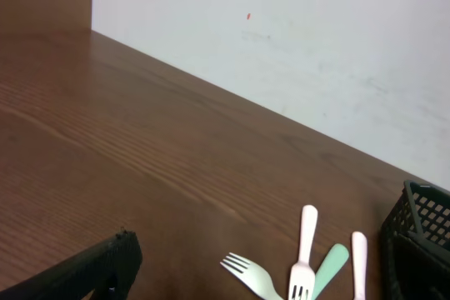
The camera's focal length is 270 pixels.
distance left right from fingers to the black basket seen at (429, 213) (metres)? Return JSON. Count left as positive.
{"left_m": -0.233}
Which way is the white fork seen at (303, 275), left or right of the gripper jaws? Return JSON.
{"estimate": "right"}
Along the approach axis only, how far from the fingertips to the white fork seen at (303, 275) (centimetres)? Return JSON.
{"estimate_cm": 13.8}
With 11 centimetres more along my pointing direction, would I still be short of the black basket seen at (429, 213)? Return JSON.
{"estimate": true}
